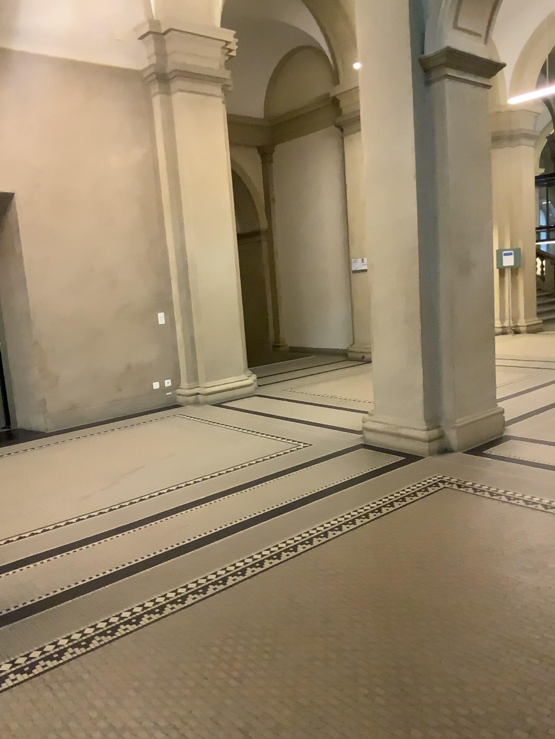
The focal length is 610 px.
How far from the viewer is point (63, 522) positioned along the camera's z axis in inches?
165

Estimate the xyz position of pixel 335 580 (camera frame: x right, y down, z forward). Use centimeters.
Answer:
(30, 112, 314)

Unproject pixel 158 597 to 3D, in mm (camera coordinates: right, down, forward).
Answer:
(-591, 1193, 3096)

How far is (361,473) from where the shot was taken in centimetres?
475

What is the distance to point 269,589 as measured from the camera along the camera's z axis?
3100 millimetres

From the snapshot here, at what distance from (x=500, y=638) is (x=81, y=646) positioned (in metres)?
1.80

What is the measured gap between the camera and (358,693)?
7.48ft

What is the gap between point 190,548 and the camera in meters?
3.66

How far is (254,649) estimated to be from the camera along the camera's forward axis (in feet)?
8.49

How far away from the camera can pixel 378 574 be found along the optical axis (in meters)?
3.16

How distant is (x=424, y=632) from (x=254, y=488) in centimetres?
220

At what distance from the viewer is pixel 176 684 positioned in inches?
94.5

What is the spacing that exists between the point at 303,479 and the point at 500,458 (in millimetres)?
1522

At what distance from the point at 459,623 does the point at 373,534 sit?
1019 mm

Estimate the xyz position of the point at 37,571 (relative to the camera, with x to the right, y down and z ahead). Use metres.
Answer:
(-1.35, 1.19, 3.46)

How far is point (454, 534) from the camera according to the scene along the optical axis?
3.56m
